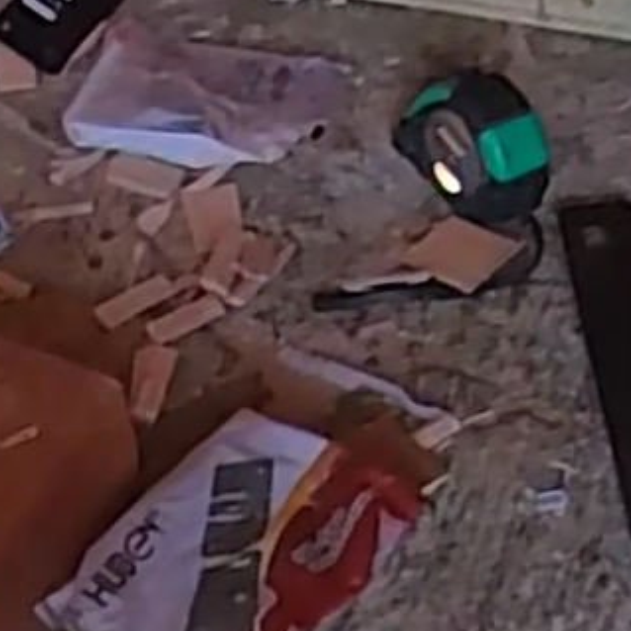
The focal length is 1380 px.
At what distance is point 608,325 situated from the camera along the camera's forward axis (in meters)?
0.606

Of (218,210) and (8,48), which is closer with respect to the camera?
(218,210)

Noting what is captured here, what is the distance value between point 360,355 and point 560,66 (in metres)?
0.215

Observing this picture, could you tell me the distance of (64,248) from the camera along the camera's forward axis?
0.633 metres

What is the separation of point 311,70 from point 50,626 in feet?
1.095

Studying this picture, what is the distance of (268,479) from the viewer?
0.535m

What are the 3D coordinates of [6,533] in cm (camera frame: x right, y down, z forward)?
(-10.9, 7.7, 48.2)

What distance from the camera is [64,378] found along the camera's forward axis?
1.660ft

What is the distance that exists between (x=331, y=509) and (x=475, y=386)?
9.5 centimetres

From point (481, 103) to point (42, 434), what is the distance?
0.835 feet

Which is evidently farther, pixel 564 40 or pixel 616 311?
pixel 564 40

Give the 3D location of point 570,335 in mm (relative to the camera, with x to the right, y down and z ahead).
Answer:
(108, 8, 604)

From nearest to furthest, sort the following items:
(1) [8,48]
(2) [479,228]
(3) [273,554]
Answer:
(3) [273,554]
(2) [479,228]
(1) [8,48]

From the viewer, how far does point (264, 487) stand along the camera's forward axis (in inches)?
21.01

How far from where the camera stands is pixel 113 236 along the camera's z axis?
638 mm

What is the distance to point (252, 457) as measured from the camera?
21.21 inches

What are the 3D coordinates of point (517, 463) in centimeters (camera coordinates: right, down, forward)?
(7.9, 5.8, 55.5)

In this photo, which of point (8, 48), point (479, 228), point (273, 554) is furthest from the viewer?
point (8, 48)

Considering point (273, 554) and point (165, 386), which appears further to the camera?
point (165, 386)

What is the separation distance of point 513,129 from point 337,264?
9.7cm

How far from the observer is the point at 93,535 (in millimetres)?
506

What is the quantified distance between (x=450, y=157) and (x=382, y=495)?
0.191 meters

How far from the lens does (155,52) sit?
70.3cm
